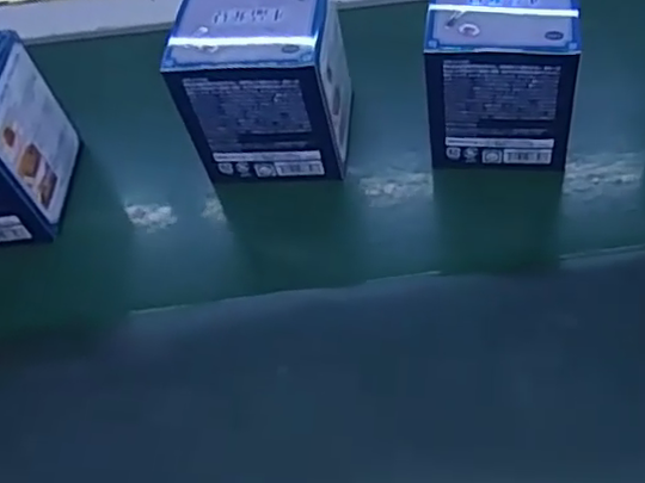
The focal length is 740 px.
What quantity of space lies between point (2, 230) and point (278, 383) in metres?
0.189

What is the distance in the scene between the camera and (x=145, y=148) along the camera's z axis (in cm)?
69.9

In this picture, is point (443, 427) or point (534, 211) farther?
point (534, 211)

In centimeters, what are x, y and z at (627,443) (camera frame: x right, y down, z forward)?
(13.9, 9.3, 32.6)

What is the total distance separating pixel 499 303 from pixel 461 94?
115 mm

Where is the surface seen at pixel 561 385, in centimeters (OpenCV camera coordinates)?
(11.6, 7.0, 34.7)

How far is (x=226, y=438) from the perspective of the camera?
36.6 cm

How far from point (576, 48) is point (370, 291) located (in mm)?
168

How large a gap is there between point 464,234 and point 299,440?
16.5cm

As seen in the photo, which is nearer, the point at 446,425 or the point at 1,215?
the point at 446,425

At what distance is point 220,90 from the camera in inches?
15.86

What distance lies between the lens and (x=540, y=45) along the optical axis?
14.21 inches

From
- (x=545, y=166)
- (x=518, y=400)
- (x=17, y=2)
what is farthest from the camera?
(x=17, y=2)

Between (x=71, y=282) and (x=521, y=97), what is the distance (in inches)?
11.43

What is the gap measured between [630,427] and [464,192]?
17.4cm

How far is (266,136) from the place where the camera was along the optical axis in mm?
426

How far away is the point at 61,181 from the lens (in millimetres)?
469

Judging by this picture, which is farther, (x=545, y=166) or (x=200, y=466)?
(x=545, y=166)

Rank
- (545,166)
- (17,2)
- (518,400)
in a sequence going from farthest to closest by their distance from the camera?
1. (17,2)
2. (545,166)
3. (518,400)

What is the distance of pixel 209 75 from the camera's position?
39.6 cm

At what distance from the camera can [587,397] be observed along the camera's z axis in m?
0.341

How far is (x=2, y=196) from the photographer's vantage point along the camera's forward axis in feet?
1.409

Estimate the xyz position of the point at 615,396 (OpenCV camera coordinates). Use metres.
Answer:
(0.139, 0.074, 0.337)
